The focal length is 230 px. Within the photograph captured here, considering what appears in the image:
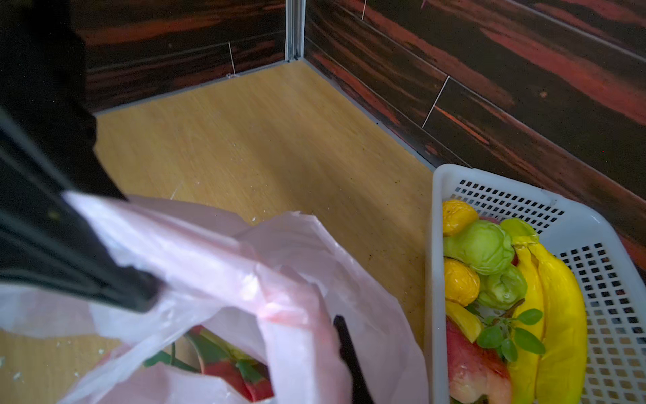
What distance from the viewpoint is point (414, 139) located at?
526 millimetres

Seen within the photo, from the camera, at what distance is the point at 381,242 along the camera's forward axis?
37.8 cm

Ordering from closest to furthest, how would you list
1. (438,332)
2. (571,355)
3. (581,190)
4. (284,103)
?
(438,332), (571,355), (581,190), (284,103)

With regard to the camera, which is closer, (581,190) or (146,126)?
(581,190)

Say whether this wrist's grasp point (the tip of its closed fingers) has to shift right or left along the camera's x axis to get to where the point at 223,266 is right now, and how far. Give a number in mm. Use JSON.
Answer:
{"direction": "left", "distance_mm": 28}

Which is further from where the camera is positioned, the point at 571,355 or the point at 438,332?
the point at 571,355

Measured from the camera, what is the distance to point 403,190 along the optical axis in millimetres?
448

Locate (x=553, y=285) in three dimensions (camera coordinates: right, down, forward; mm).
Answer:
(290, 104, 292)

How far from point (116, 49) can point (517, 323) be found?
80.3cm

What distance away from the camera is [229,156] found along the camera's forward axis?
0.432m

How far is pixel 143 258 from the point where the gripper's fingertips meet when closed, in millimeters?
70

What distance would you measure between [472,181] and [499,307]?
168 millimetres

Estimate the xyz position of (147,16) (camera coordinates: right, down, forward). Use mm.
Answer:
(-368, -345, 454)

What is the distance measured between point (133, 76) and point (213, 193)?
0.361 m

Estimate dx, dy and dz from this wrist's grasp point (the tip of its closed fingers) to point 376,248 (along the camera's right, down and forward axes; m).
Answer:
(0.077, 0.025, 0.277)

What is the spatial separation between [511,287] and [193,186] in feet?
1.605

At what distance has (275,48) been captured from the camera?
672 mm

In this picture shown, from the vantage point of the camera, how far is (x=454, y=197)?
0.371 m

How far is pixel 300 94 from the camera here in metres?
0.570

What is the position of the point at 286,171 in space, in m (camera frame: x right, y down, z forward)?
(-0.084, -0.050, 0.432)

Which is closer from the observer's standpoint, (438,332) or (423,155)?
(438,332)

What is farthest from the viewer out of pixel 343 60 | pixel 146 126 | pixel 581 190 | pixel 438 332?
pixel 343 60

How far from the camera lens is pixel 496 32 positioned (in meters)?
0.330

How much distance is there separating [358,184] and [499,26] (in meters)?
0.302

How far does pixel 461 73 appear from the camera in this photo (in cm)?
38.8

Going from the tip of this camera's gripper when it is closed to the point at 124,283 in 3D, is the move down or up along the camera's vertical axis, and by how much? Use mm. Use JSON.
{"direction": "up", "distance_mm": 30}

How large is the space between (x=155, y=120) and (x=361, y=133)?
430 millimetres
